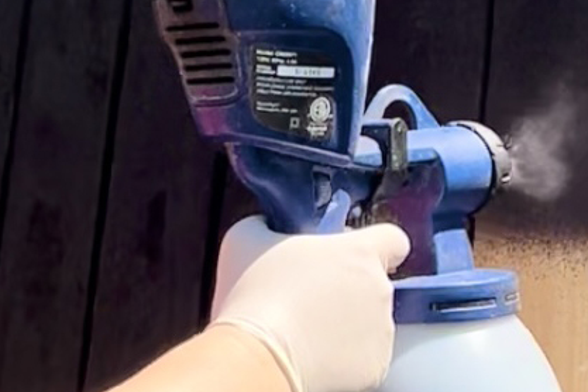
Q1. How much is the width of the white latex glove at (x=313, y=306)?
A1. 0.3 ft

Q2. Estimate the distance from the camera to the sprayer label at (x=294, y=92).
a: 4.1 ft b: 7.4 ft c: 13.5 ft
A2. a: 4.1 ft

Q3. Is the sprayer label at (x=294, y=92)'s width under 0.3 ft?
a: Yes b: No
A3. a: Yes

